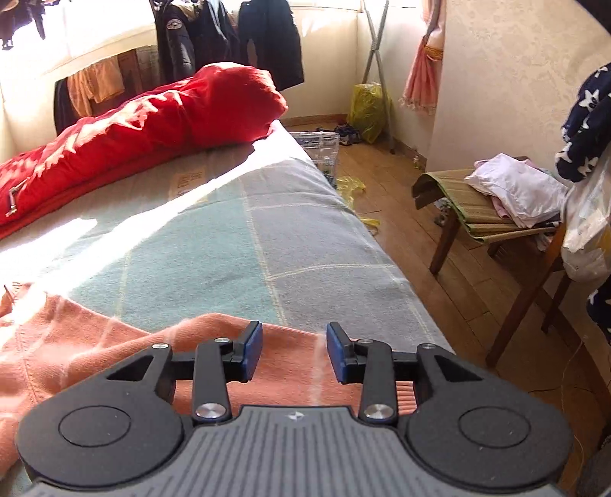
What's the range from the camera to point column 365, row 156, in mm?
1725 mm
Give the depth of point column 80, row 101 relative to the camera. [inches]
42.6 in
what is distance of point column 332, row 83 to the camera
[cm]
198.1 cm
